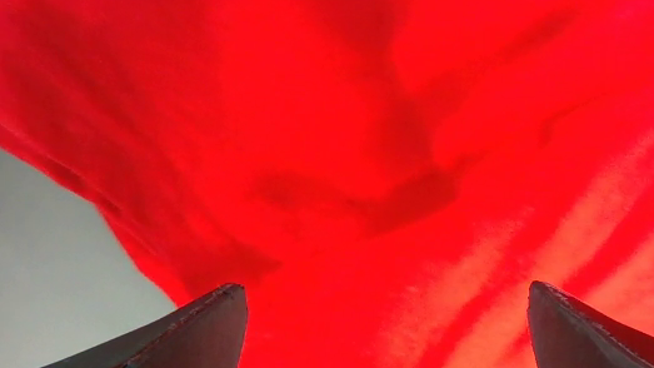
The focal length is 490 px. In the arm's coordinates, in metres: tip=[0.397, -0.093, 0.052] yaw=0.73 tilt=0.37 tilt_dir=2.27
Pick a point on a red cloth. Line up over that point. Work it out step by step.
Red cloth: at (377, 128)
Where the gripper would land: (384, 240)
Gap right in the picture ≈ -0.001 m
Gap up in the picture ≈ 0.042 m
Picture right, in the arm's axes = (cos(yaw), sin(yaw)) = (cos(0.73), sin(0.73)) = (0.745, 0.667)
Picture up, in the arm's axes = (-sin(yaw), cos(yaw)) = (-0.667, 0.745)
Move = gap right * picture right + gap up * picture up = -0.001 * (0.745, 0.667) + 0.042 * (-0.667, 0.745) = (-0.029, 0.031) m
Goal = tip + move = (0.397, -0.093) + (-0.029, 0.031) = (0.368, -0.062) m
Length of the move = sqrt((-0.029)^2 + 0.031^2) = 0.042 m
Lined up already (within 0.02 m)? 0.042 >= 0.02, so no
